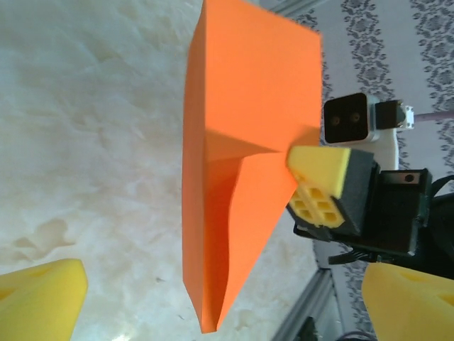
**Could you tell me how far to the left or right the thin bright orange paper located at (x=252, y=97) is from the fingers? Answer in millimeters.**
right: 15 millimeters

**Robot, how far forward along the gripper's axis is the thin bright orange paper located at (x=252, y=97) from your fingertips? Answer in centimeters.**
8.9 centimeters

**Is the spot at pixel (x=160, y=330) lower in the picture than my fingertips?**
yes

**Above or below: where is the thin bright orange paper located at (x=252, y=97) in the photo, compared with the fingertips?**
above

